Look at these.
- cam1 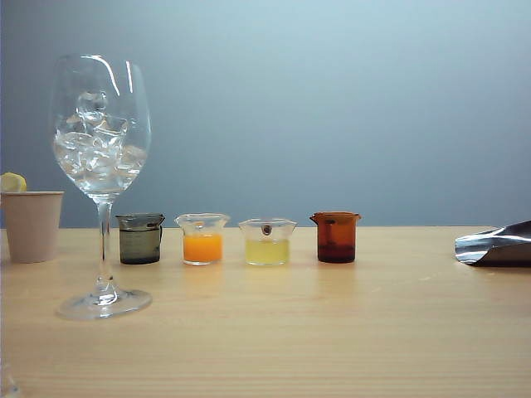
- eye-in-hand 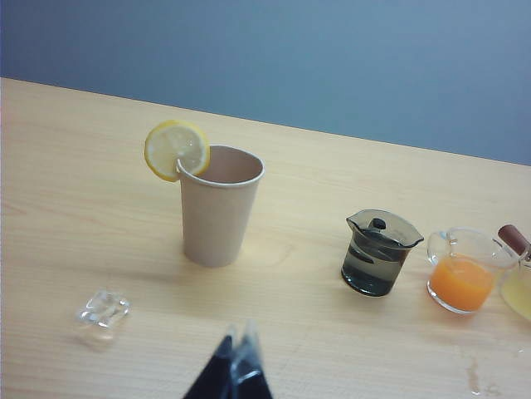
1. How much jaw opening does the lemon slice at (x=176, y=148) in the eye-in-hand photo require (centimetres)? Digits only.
5.3
